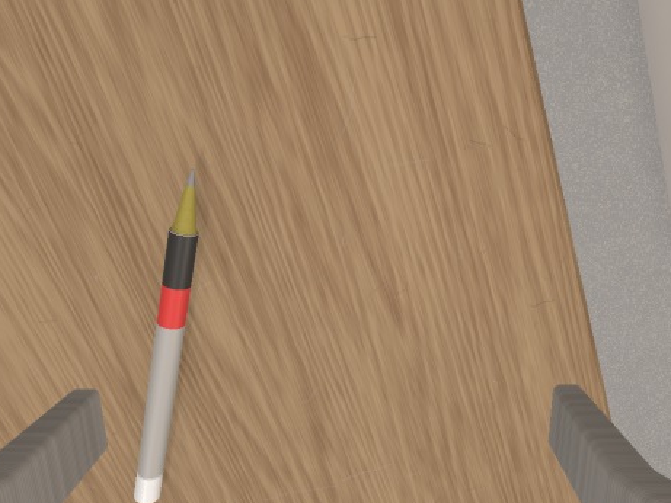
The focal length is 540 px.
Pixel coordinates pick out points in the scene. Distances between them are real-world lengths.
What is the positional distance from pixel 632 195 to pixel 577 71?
229 mm

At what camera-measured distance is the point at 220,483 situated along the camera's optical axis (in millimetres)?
234

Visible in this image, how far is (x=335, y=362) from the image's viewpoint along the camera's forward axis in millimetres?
213

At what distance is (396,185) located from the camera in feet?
0.626

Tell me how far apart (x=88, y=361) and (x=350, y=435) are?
110 millimetres

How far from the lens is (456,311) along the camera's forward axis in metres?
0.202

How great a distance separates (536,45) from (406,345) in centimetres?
78.1

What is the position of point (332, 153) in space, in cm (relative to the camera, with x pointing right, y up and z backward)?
(-0.1, 3.4, -19.0)

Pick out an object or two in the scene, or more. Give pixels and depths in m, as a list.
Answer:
- pen (168, 346): 0.206 m

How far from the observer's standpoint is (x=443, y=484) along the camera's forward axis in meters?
0.224

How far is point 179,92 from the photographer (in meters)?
0.190

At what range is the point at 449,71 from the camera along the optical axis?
17.9 centimetres

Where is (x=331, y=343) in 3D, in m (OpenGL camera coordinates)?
(-0.001, -0.036, -0.211)

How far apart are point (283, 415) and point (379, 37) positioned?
0.149 metres

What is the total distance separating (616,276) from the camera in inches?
36.41
